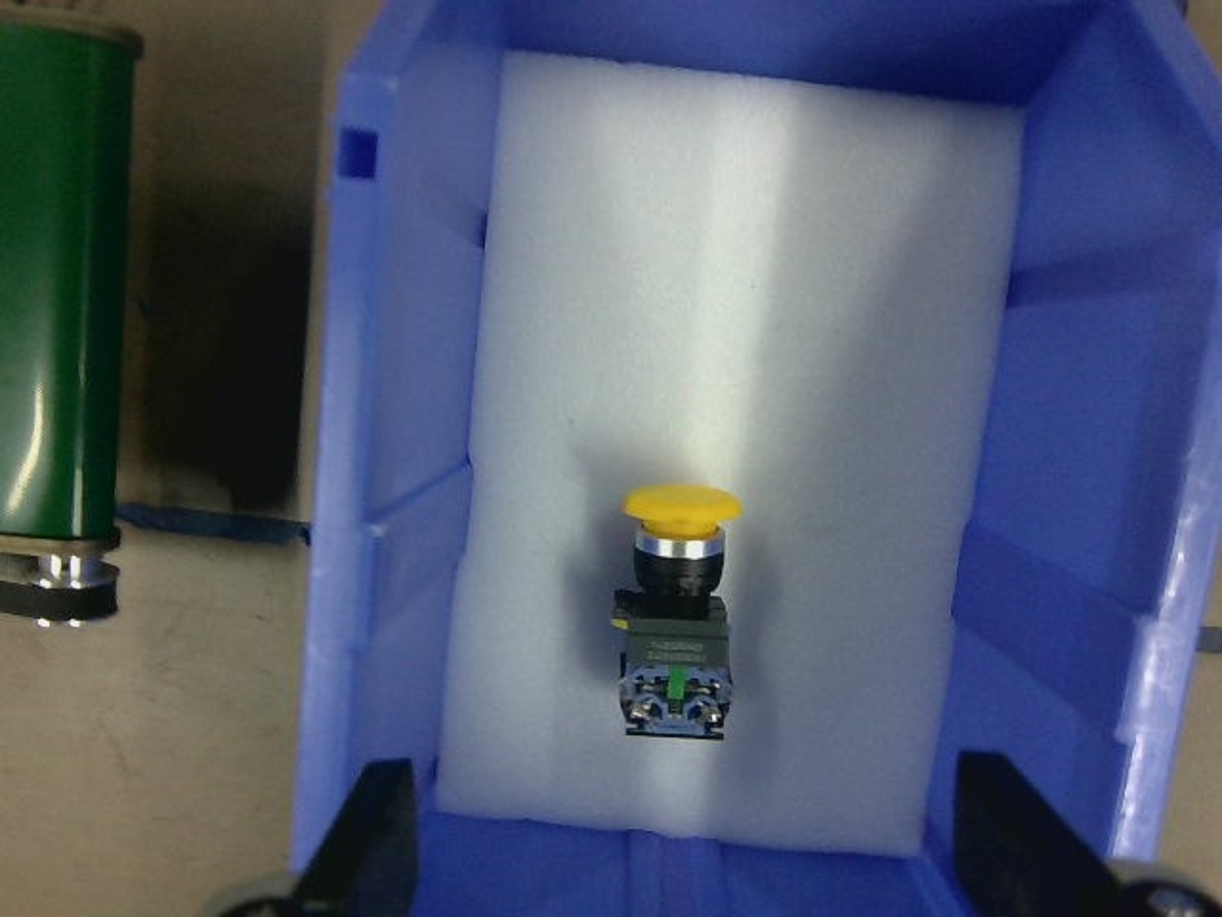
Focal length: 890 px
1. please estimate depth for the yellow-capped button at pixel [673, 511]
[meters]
0.268 m
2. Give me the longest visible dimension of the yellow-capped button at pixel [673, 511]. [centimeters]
3.5 cm
